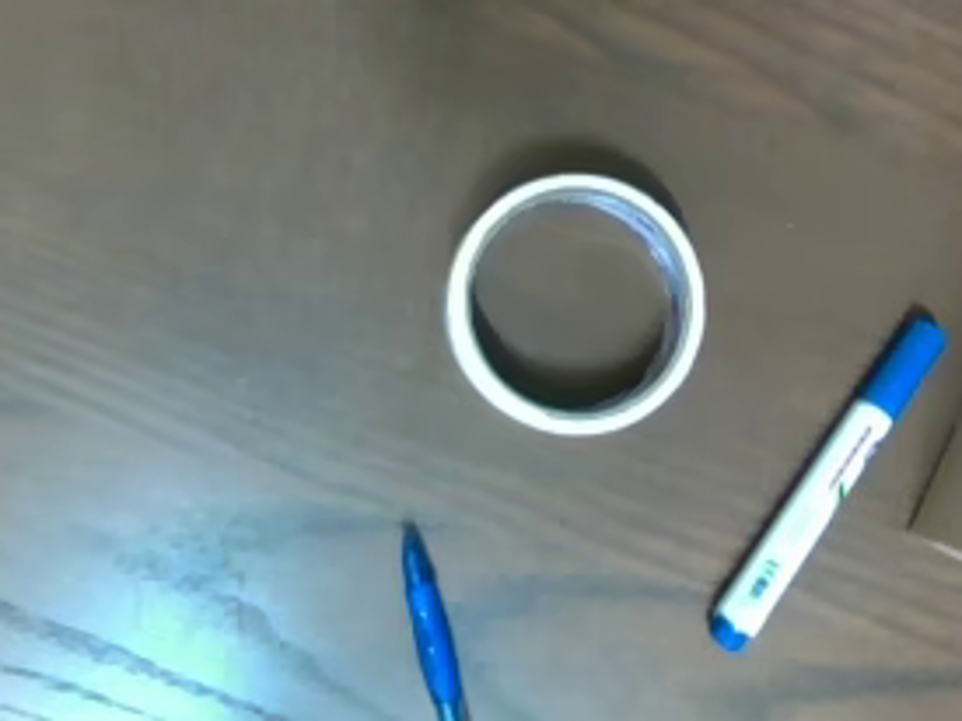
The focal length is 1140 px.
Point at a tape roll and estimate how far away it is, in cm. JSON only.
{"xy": [599, 194], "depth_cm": 41.0}
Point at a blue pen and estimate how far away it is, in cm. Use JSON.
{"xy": [428, 614], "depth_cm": 39.7}
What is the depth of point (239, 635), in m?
0.397
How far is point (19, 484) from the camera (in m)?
0.396
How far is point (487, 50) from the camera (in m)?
0.430
